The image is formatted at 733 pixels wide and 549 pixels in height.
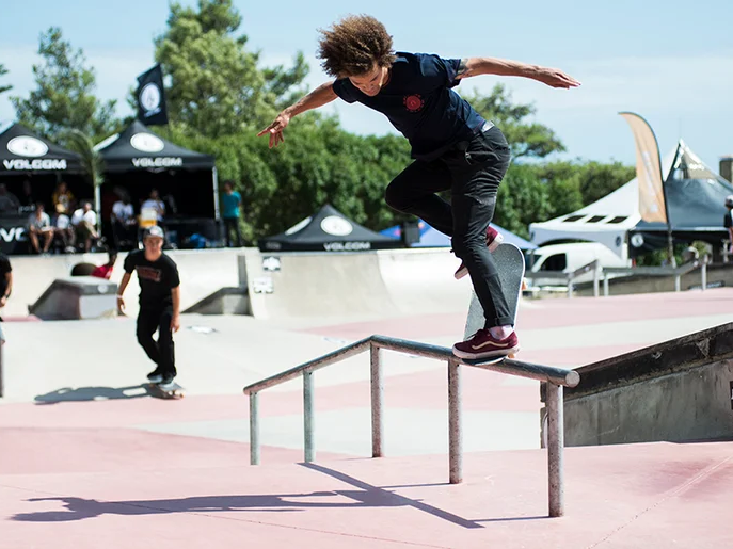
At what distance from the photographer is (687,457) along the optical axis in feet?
16.3

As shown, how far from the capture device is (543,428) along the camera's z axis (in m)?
6.67

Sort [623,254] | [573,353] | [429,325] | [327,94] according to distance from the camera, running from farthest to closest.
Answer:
1. [623,254]
2. [429,325]
3. [573,353]
4. [327,94]

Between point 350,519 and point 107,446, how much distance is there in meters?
5.21

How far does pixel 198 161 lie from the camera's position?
77.9 ft

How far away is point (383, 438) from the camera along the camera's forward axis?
550cm

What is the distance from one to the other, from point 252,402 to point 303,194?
130 feet

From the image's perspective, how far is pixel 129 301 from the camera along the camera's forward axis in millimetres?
18756

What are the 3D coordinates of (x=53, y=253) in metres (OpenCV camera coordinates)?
(-6.91, -0.47, 22.02)

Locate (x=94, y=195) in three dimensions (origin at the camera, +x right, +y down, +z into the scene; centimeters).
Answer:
(-684, -199, 2506)

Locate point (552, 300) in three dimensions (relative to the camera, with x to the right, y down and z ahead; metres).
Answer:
(3.92, 0.54, 21.00)

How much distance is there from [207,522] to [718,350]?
3.02 meters

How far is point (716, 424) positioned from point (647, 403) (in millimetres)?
648

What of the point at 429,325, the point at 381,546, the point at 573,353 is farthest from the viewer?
the point at 429,325

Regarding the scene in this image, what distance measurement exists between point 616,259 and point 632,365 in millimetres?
29652

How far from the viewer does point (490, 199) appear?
4.40 metres

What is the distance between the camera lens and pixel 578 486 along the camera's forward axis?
4.49 metres

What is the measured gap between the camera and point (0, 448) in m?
8.49

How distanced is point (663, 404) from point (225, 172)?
129 ft

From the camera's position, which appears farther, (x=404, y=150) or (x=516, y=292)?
(x=404, y=150)

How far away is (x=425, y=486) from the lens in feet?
15.3

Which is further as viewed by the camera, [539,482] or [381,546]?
[539,482]

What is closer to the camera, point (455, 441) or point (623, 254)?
point (455, 441)
